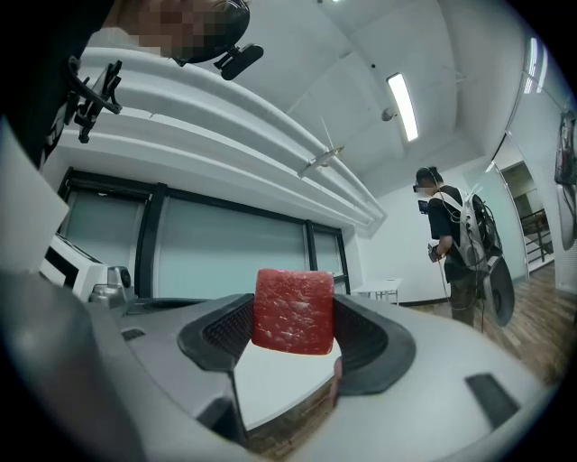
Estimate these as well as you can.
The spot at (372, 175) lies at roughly 9.6 feet from the camera.
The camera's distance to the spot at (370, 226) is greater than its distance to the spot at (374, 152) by 1.6 feet.
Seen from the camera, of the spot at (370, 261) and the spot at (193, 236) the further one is the spot at (370, 261).
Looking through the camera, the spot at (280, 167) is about 3.8 feet away.
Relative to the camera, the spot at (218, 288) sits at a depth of 3.2 feet.
